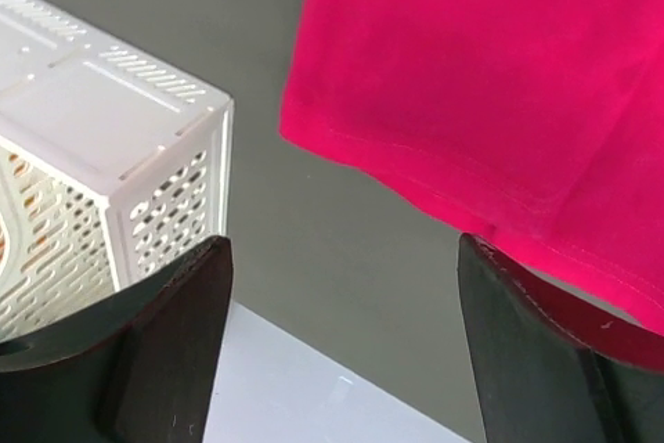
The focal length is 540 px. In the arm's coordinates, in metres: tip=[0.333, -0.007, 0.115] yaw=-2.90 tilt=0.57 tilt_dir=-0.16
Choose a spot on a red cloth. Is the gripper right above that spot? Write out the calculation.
Red cloth: at (554, 26)
Going straight down, the gripper lands at: (458, 108)
Offset right in the picture: about 0.027 m
Offset up in the picture: about 0.037 m
Picture right, in the arm's axes = (cos(yaw), sin(yaw)) = (cos(-2.90), sin(-2.90)) = (-0.971, -0.239)
Picture up, in the arm's axes = (-sin(yaw), cos(yaw)) = (0.239, -0.971)
Move = offset right * picture right + offset up * picture up = 0.027 * (-0.971, -0.239) + 0.037 * (0.239, -0.971) = (-0.017, -0.042) m
Goal = tip + move = (0.333, -0.007) + (-0.017, -0.042) = (0.316, -0.049) m
Length of the move = sqrt((-0.017)^2 + (-0.042)^2) = 0.045 m
Lined up (within 0.02 m)? 0.045 >= 0.02, so no
